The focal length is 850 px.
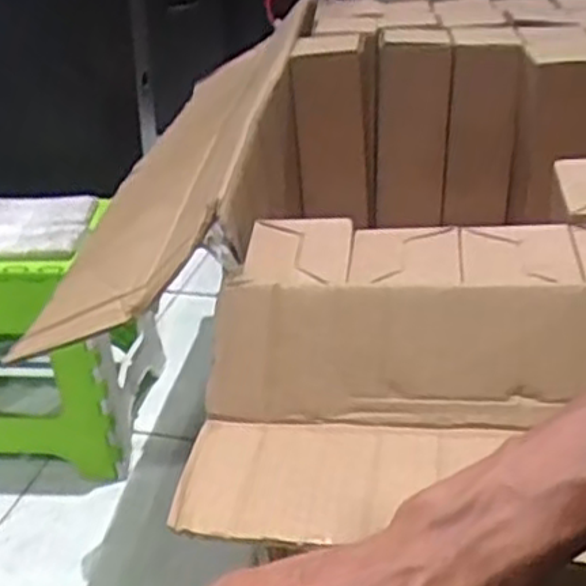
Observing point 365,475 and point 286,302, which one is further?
point 286,302

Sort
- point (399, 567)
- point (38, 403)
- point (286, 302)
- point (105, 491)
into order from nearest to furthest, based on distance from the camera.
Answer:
point (399, 567)
point (286, 302)
point (105, 491)
point (38, 403)

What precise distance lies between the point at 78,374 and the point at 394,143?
456 mm

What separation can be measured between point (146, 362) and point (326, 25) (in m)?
0.504

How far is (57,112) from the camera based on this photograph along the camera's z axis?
4.188 ft

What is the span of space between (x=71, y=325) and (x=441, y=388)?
0.906 ft

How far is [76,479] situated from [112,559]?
0.142 meters

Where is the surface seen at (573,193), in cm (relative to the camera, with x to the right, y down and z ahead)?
(20.1, -7.1, 62.5)

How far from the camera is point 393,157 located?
104.5 centimetres

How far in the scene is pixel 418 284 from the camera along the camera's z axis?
0.550 m

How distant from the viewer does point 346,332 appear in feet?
1.770

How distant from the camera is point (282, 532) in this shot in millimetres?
438

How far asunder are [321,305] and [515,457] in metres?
0.241

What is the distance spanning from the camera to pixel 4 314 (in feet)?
3.047

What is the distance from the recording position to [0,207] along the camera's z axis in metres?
1.051

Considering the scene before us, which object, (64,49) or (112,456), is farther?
(64,49)

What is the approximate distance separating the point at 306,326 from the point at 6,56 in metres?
0.890

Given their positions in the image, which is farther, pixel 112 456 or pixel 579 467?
pixel 112 456

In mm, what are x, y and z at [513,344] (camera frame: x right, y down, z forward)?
(133, 31, 521)

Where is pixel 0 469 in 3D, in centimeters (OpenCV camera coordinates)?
(-34.5, 20.9, 99.1)

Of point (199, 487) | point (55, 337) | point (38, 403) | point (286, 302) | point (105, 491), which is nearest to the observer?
point (199, 487)

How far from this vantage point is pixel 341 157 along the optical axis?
40.24 inches

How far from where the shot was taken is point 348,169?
3.409 feet
